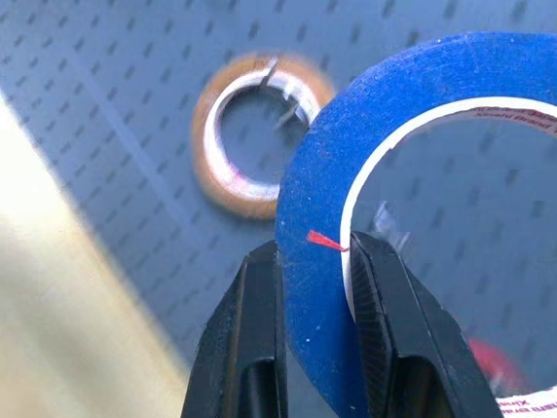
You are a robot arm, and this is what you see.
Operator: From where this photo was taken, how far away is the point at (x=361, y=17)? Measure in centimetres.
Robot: Maybe 21.1 cm.
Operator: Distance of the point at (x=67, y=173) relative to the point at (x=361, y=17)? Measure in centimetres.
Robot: It's about 24.4 cm.
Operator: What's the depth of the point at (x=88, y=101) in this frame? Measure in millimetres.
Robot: Approximately 284 mm.
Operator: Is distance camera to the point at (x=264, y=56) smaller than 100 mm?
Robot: no
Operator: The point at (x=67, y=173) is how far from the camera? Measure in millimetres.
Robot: 303 mm, roughly.
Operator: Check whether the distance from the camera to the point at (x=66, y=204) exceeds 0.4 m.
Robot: no
